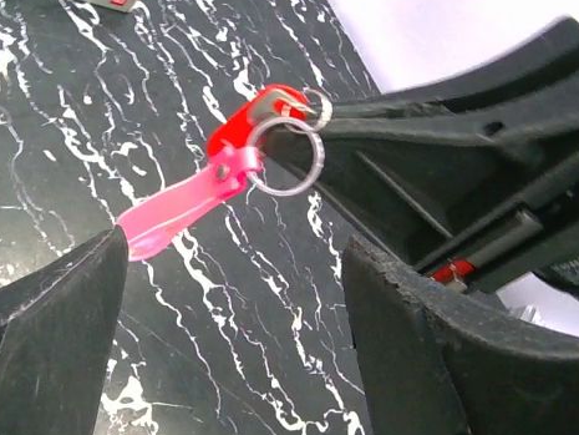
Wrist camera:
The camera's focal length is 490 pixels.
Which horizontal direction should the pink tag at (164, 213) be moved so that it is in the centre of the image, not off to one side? right
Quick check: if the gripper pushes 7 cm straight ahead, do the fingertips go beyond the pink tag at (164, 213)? yes
